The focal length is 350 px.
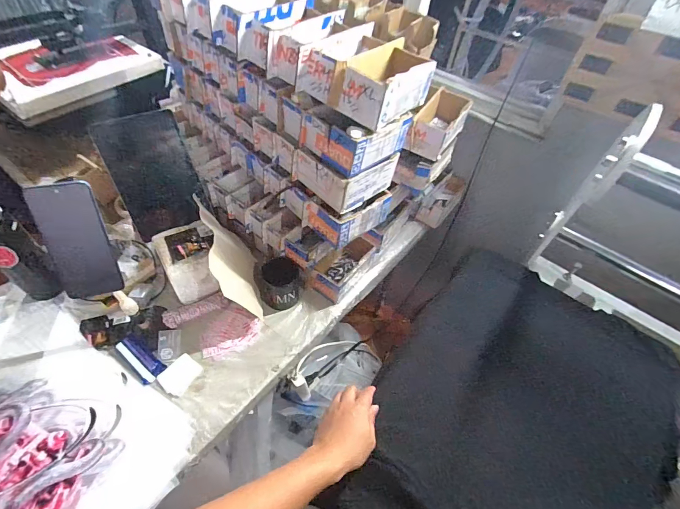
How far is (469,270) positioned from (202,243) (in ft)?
2.003

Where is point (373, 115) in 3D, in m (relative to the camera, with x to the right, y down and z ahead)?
(0.054, -0.226, 0.576)

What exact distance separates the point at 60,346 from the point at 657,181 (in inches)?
44.31

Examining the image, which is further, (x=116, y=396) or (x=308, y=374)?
(x=308, y=374)

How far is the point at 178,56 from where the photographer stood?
849mm

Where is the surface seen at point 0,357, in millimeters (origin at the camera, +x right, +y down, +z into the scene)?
(-692, 211, 697)

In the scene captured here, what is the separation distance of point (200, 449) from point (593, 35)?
1136 mm

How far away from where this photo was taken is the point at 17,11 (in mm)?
1617

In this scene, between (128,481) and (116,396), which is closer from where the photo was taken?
(128,481)

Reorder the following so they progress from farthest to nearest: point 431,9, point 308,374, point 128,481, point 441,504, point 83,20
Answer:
point 83,20 > point 431,9 > point 308,374 > point 128,481 > point 441,504

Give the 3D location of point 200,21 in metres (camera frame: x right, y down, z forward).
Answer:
(-0.290, -0.481, 0.731)

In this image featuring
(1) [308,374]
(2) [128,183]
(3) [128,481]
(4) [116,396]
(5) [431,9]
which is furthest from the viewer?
(5) [431,9]

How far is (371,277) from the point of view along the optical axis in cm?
92.6

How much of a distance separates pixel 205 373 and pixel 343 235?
40.3 cm

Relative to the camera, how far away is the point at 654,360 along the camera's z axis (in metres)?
0.687

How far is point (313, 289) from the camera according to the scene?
85.7 centimetres

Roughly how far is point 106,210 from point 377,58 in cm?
89.3

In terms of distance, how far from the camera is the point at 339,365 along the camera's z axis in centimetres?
92.7

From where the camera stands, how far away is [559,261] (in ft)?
3.164

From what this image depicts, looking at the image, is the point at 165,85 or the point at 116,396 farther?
the point at 165,85

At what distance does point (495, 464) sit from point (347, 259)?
0.553 m

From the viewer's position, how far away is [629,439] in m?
0.629

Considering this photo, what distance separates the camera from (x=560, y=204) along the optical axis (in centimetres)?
94.0
